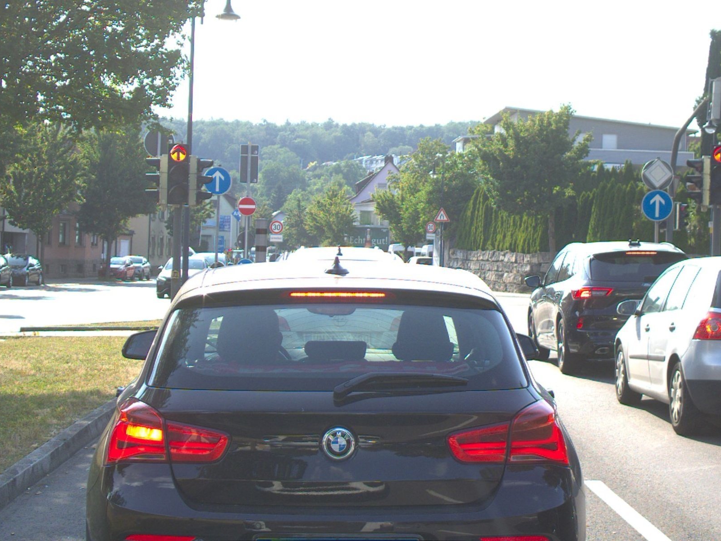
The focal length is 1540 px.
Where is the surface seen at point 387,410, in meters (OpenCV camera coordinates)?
(0.09, 0.44, 4.89)

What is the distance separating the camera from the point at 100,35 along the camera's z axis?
15966 millimetres

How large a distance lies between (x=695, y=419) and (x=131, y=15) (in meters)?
7.95

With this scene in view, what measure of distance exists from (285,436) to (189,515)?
0.39 m

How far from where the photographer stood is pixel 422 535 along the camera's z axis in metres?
4.79

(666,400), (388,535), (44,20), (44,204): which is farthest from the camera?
(44,204)

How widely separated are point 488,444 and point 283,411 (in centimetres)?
67

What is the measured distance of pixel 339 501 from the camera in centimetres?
483

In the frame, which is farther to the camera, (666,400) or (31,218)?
(31,218)

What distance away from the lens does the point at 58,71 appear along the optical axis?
53.9 ft

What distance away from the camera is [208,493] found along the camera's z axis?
497 centimetres

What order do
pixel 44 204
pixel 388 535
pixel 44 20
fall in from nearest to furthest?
pixel 388 535 < pixel 44 20 < pixel 44 204

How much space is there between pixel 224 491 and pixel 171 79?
12672 millimetres

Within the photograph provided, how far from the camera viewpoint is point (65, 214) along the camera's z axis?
7880cm

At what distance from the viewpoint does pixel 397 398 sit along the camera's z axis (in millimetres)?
4933

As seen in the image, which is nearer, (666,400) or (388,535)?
(388,535)

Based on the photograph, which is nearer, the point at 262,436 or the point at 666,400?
the point at 262,436

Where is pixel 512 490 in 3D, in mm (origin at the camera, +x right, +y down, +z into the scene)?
(483, 694, 4921)

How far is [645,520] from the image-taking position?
8.71m

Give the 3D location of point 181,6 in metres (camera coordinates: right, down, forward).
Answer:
(-1.93, -2.81, 16.56)

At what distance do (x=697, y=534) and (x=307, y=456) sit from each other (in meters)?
4.03

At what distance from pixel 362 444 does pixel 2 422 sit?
7.73 meters

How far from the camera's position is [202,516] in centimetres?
480
